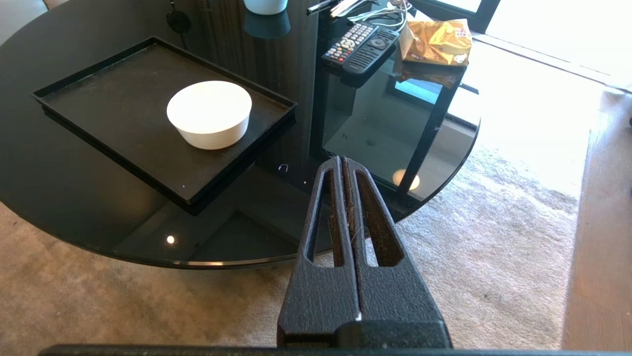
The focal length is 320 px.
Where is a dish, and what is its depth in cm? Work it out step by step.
Pixel: (210, 115)
Opposite edges: (167, 115), (250, 115)
Size in pixels = 250 - 167 = 83 px
Physical size ≈ 11.4 cm
Distance = focal length · physical size / size in pixels = 320 · 11.4 / 83 = 44.0 cm
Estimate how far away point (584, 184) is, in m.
1.07
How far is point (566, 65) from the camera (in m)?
1.52
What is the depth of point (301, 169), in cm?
46.7
